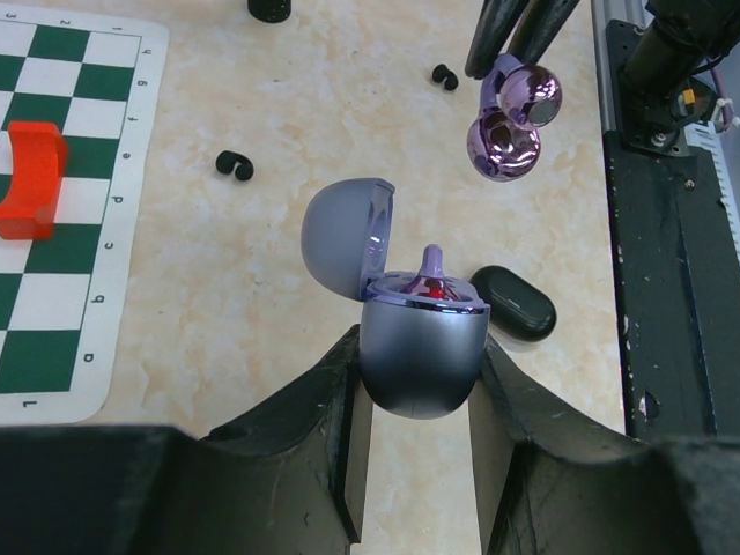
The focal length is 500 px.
Estimate how far from the lens pixel [154, 36] is. Report lengths in cm. Round it. Return JSON.
Answer: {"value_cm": 43}
What distance separates pixel [686, 337] from pixel [157, 200]? Report lengths in cm. Round it. Return JSON.
Answer: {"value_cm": 40}
pixel [655, 115] vs pixel [157, 200], which is further away
Return JSON.
Answer: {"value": "pixel [655, 115]"}
